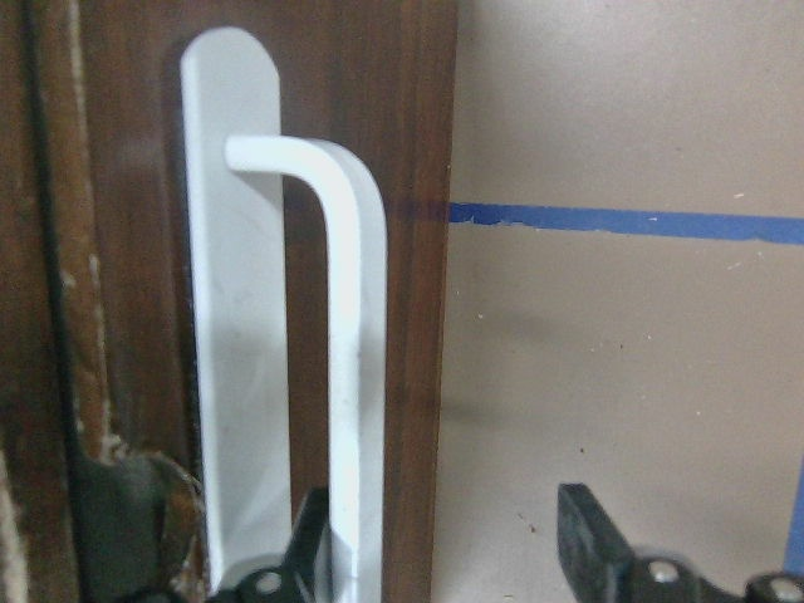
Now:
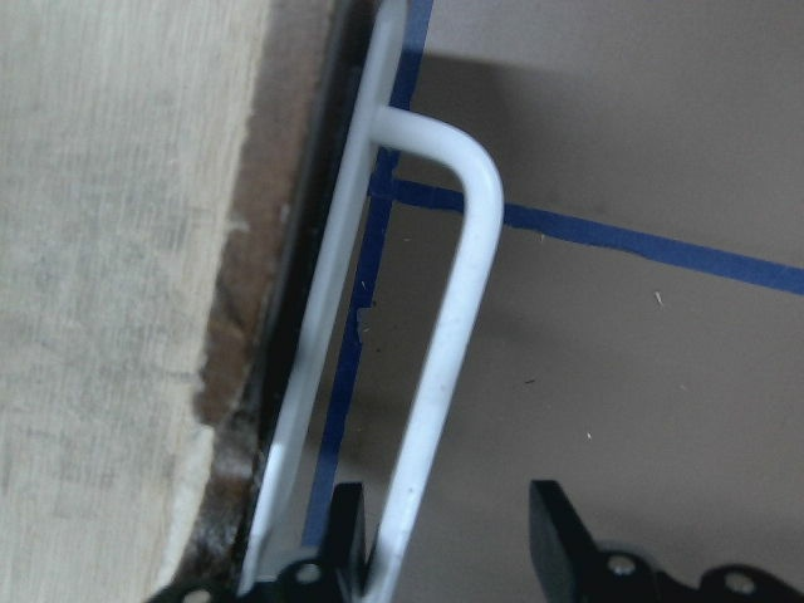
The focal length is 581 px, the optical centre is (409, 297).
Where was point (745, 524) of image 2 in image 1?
out of view
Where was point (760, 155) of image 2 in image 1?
out of view
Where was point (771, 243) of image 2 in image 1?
out of view
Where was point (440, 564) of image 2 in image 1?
out of view
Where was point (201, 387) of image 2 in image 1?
moved
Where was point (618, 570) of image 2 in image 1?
on the gripper
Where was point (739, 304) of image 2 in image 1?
out of view
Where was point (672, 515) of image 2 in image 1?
out of view
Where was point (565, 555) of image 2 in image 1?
on the gripper
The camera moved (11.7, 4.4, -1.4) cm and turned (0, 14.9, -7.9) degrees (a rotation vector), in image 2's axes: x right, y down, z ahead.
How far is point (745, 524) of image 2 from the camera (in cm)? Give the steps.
Match in image 1: out of view, so can't triangulate
Estimated depth ≈ 24.7 cm
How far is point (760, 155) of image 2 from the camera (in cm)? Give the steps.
Match in image 1: out of view, so can't triangulate
Estimated depth ≈ 22.7 cm
